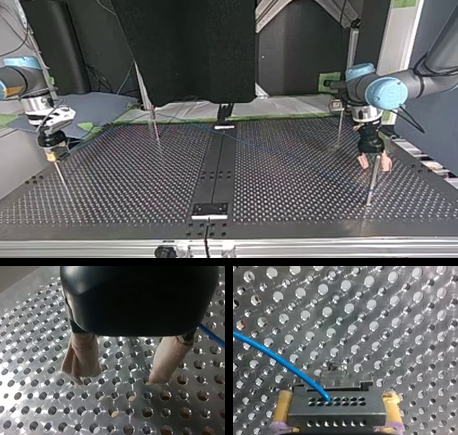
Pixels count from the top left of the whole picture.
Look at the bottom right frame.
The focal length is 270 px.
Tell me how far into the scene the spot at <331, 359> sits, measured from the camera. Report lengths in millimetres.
259 millimetres.

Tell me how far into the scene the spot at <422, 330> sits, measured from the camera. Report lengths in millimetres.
251 millimetres.

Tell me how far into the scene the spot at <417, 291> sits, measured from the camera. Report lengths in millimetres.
237 millimetres.

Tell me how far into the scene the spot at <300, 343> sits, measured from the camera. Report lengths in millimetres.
251 millimetres.

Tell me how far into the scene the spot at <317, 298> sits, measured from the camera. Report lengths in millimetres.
236 millimetres.

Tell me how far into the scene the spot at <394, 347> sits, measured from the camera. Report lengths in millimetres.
256 millimetres.

